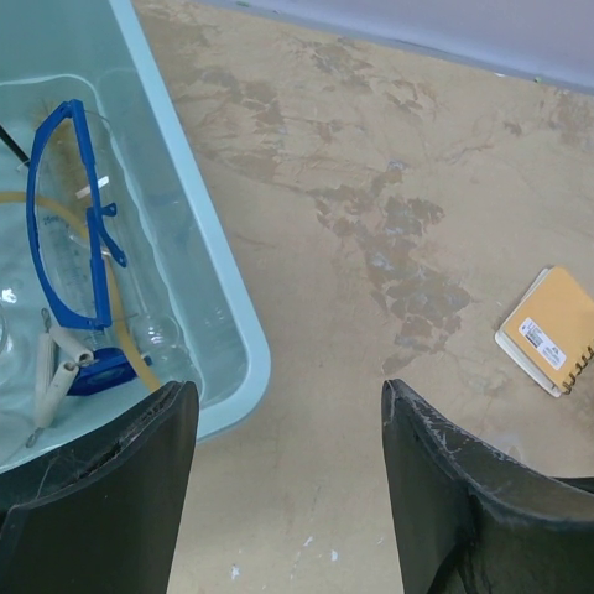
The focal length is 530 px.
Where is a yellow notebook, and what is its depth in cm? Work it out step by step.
Location: (553, 331)
Endpoints: (520, 303), (591, 357)
Apparent span = sqrt((591 - 520)**2 + (357 - 303)**2) = 89 px
True span ~ 8.3 cm
Depth = focal length * true span / apparent span = 530 * 8.3 / 89 = 49.4 cm
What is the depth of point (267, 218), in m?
0.44
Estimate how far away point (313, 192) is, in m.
0.46
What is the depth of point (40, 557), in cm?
6.3
